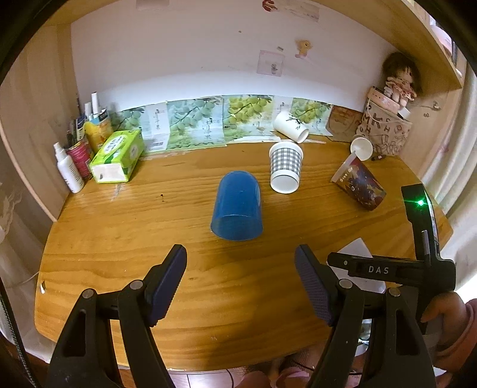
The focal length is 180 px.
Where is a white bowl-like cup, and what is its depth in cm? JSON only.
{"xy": [285, 154], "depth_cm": 32.3}
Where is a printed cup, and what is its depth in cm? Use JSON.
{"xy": [351, 177], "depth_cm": 30.5}
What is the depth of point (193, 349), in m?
0.160
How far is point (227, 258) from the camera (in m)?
0.248
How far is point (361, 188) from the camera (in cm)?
29.9
